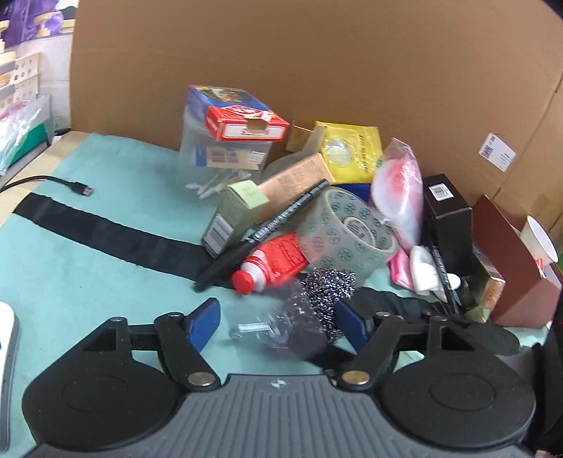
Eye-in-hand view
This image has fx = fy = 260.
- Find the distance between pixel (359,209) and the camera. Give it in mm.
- Approximately 253 mm.
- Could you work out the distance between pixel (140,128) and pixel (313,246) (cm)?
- Approximately 25.6 cm.
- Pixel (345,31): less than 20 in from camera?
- Yes.
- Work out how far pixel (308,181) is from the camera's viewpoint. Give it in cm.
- Approximately 23.1 cm.
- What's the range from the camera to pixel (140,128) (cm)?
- Approximately 27.6 cm.
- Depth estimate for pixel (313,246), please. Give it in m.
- Approximately 0.223 m.
